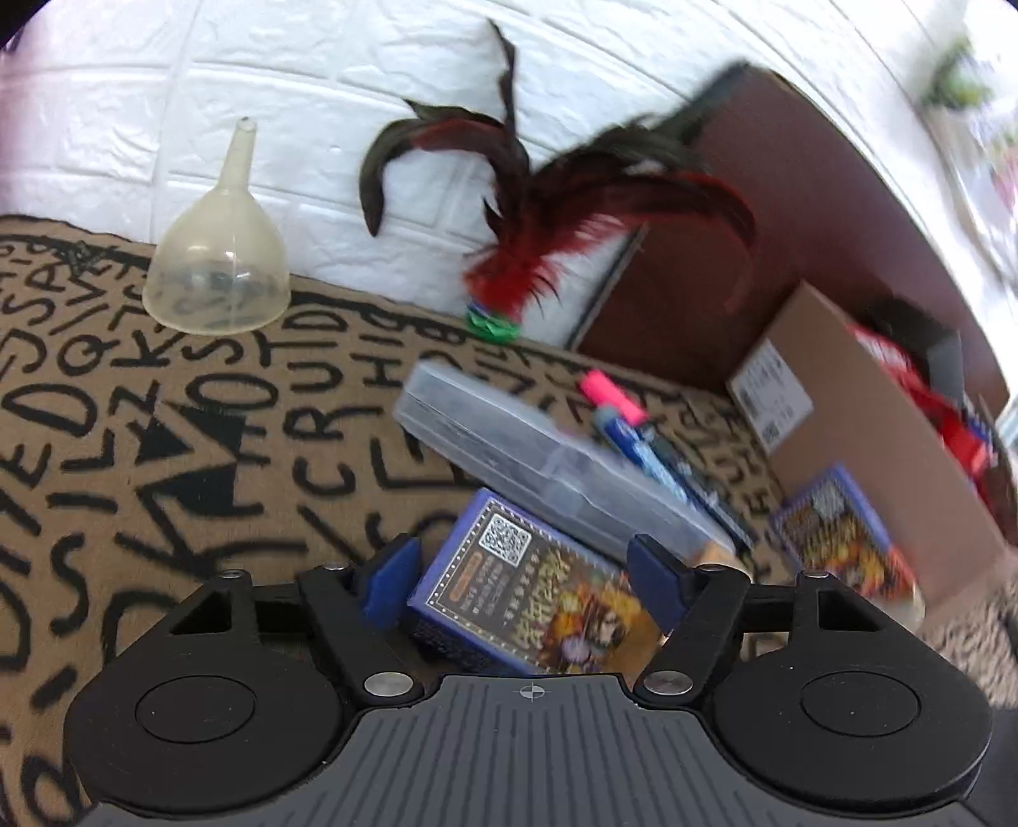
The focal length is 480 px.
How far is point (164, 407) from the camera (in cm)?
15.0
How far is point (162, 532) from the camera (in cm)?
11.8
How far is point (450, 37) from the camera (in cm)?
19.4
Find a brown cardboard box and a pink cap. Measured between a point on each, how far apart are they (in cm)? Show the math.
Brown cardboard box: pixel (818, 400), depth ≈ 29.9 cm
Pink cap: pixel (599, 389), depth ≈ 27.6 cm
Offset in the image plane ≈ 16.8 cm
Depth offset = 29.9 − 27.6 = 2.3 cm
Total distance = √(offset in the image plane² + depth offset²) = √(16.8² + 2.3²) = 17.0 cm
